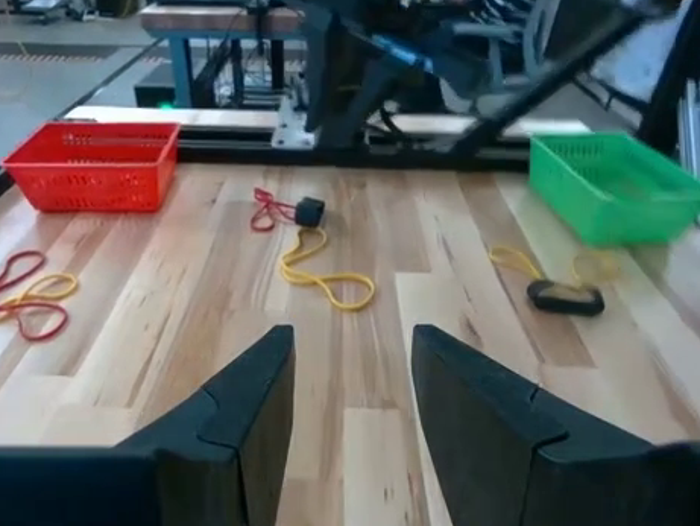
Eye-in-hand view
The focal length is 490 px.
Guess how far point (362,280) is from the lens. Measure in cm.
=> Looks like 41.4 cm.
Tell me the distance from the viewpoint to point (201,237). Measure in cm.
=> Roughly 45.2 cm from the viewpoint.
Does the camera see point (638,85) at a greater distance than point (56,125)? Write 1 for yes and 0 for no.
=> 1
